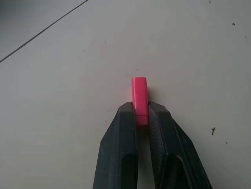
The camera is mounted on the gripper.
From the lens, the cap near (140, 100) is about 9.5 centimetres away.
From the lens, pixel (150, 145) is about 8.5 centimetres away.
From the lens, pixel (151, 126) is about 8.4 centimetres away.
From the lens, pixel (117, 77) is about 11.3 centimetres away.
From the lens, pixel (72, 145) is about 9.2 centimetres away.
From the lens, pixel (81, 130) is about 9.6 centimetres away.
